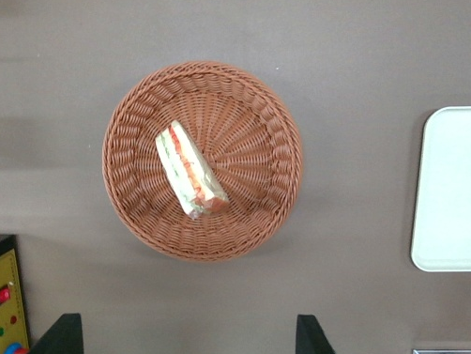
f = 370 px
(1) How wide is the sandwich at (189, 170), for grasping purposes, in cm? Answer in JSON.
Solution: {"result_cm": 5.5}
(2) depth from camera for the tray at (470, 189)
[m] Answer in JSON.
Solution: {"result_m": 0.577}
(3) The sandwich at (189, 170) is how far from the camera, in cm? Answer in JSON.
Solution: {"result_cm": 48.9}
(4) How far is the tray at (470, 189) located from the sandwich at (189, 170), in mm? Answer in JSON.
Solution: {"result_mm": 450}
